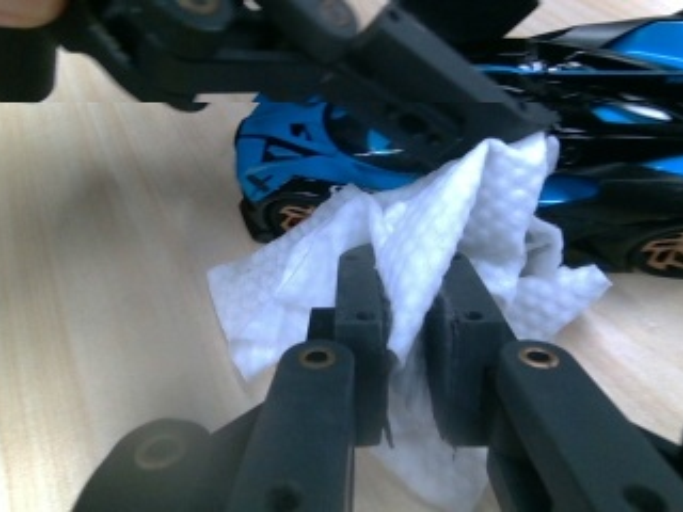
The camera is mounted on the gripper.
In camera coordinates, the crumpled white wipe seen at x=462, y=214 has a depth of 3 inches.
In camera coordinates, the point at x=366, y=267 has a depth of 3 inches.
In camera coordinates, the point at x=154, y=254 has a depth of 6 inches.
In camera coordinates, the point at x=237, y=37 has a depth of 3 inches.
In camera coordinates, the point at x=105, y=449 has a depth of 5 inches.
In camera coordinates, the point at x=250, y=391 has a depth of 4 inches.
